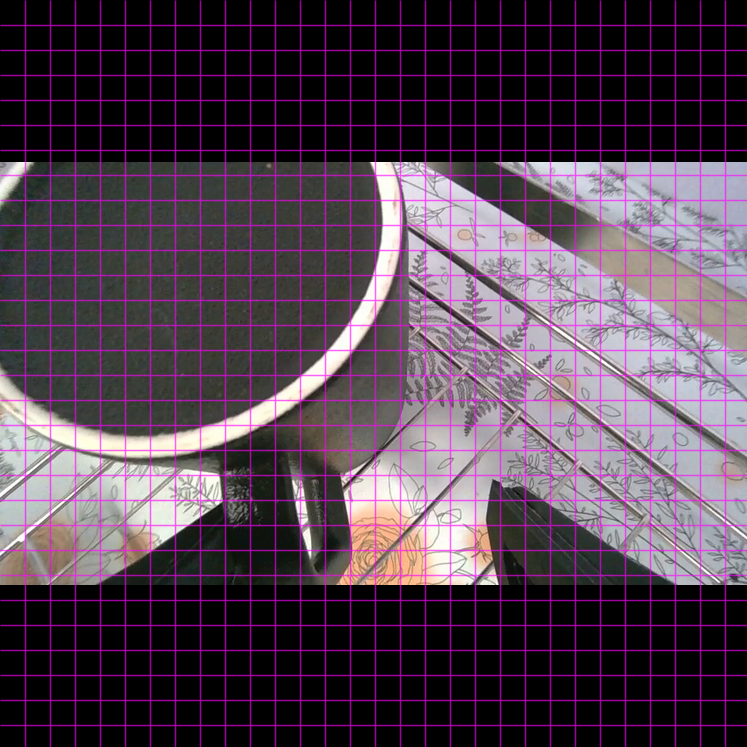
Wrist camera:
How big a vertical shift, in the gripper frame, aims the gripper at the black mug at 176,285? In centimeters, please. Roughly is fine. Up 6 centimetres
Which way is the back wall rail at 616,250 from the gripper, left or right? Right
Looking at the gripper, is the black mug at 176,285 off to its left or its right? Left
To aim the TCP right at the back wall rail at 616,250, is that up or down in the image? Up
